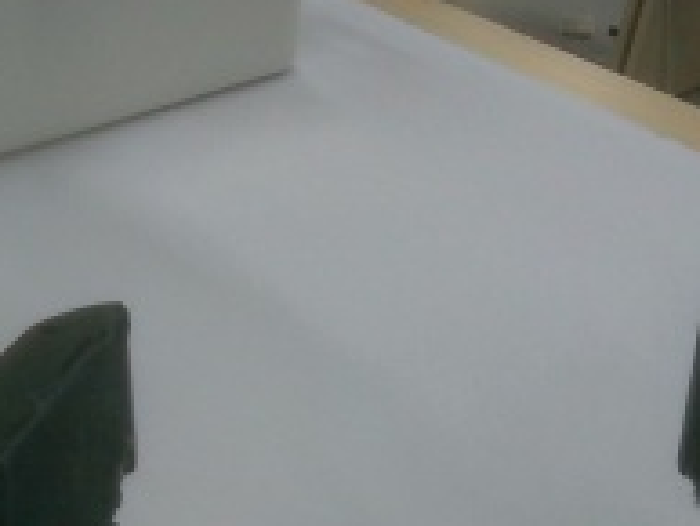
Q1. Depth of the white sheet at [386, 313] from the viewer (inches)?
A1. 12.0 in

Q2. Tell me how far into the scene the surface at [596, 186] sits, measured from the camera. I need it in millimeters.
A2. 389 mm

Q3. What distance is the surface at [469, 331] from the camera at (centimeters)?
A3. 30.1 cm

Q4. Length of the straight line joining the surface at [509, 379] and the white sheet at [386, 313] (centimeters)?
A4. 5.4 cm

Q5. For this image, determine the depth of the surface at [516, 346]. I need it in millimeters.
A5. 294 mm

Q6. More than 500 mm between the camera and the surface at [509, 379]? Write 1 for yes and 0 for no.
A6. 0

